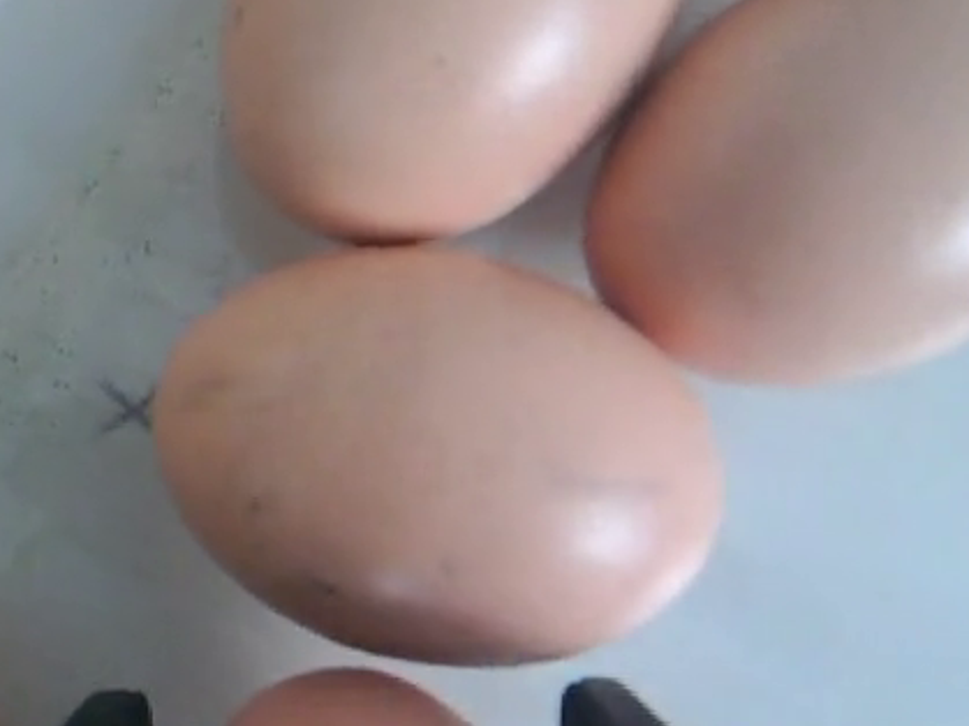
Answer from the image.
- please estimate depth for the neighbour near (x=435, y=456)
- around 0.105 m
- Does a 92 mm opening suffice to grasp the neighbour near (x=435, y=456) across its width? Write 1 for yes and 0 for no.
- 1
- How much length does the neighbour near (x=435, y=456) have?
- around 0.058 m
